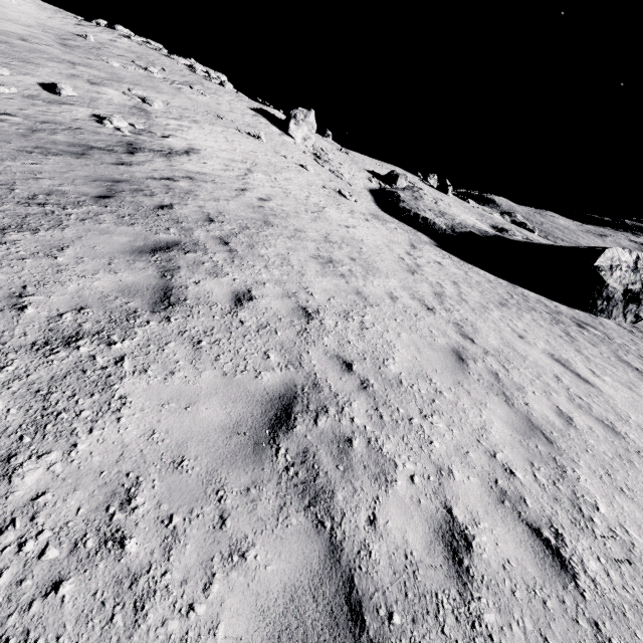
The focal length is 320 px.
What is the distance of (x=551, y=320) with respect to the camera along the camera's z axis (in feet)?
48.1

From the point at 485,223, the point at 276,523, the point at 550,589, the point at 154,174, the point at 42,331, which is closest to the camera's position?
the point at 276,523

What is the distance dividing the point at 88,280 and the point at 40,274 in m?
0.51

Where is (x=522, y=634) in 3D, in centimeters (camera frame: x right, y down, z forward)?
(147, 229, 235)

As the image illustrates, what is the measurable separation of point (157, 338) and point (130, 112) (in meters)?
18.7

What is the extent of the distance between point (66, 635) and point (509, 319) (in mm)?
11988

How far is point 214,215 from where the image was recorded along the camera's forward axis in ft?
27.3

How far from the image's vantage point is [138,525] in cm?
219

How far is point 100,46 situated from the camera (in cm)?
2777

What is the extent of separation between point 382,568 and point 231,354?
264 centimetres

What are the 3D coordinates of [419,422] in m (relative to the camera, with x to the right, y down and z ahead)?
(1.21, 1.25, 3.98)

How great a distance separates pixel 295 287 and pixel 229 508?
431 centimetres

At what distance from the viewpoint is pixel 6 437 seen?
2.39 metres

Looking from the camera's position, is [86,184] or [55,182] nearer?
[55,182]

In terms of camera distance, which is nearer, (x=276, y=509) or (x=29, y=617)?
(x=29, y=617)

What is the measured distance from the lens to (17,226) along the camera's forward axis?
16.1 ft

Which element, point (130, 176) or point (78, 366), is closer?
point (78, 366)

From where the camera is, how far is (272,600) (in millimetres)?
2082

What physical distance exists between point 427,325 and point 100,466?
20.6ft

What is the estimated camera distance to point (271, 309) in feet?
17.0

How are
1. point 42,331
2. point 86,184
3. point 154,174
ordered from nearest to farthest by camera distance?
point 42,331 < point 86,184 < point 154,174

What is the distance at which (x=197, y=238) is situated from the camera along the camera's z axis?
21.8 ft

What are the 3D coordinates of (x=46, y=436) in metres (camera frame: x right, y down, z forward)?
(-2.13, 0.89, 2.49)
